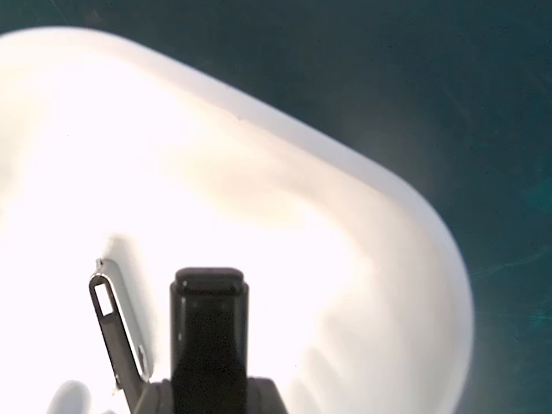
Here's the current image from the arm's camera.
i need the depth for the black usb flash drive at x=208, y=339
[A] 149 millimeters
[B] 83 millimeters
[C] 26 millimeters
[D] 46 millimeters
B
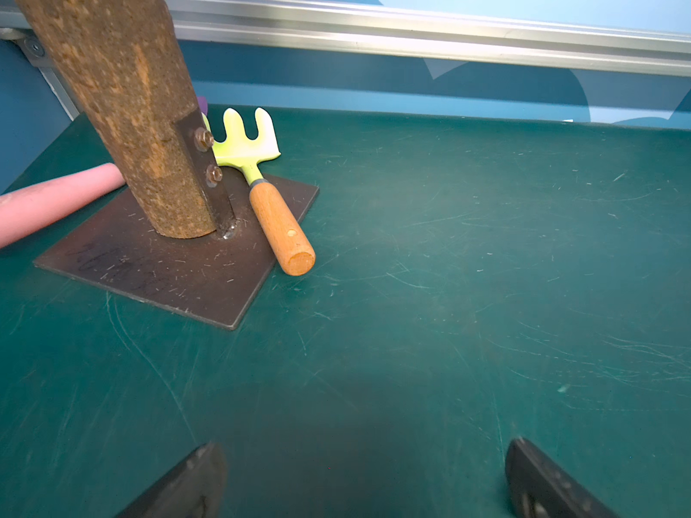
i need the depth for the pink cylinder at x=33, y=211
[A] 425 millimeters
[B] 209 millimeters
B
